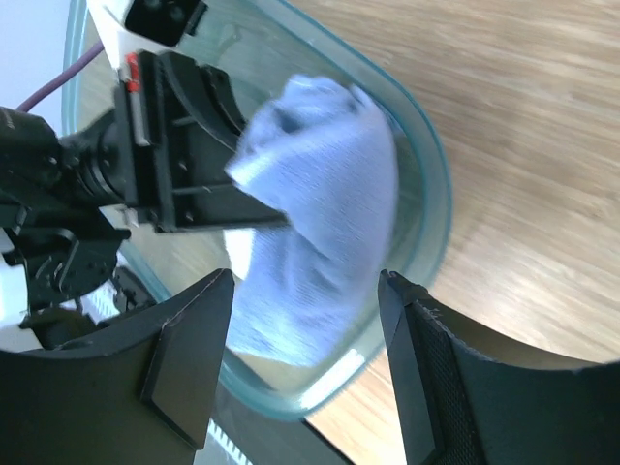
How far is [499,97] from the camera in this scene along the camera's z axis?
0.694 feet

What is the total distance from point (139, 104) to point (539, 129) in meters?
0.218

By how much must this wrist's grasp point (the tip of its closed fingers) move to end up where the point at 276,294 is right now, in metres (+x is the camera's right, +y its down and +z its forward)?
(-0.015, 0.014, 0.046)

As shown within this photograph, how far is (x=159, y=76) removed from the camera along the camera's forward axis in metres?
0.210

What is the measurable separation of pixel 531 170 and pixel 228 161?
167 mm

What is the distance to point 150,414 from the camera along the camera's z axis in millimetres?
76

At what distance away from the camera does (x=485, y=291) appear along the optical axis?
0.777ft

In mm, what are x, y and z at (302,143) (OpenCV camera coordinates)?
(-4, -37, 161)

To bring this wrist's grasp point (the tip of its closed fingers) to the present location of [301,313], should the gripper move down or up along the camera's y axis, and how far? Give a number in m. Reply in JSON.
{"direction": "down", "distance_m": 0.023}

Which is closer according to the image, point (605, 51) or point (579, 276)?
point (605, 51)

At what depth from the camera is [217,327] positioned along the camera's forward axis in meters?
0.125

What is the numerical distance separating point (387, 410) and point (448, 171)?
0.193 metres

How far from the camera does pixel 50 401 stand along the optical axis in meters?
0.052

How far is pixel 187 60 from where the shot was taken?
0.733 feet

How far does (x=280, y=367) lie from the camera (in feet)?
1.208

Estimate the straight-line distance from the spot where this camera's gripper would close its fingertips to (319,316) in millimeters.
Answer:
51

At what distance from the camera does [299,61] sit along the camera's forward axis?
0.938 ft

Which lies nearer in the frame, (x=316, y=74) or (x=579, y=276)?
(x=579, y=276)

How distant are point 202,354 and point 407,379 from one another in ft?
0.198

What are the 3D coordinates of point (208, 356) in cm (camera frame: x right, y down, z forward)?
(-3.1, 3.8, 11.6)

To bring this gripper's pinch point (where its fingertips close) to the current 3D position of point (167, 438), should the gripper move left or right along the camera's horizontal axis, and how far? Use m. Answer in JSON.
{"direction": "left", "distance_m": 0.030}

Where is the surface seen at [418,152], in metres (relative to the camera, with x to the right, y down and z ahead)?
(0.069, -0.051, 0.243)

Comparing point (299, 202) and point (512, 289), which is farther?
point (512, 289)

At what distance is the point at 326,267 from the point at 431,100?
0.129 metres

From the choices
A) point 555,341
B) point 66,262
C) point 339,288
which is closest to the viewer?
point 339,288

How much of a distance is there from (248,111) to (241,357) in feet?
0.820

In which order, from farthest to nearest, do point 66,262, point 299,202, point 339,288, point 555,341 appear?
point 66,262 > point 555,341 > point 339,288 > point 299,202
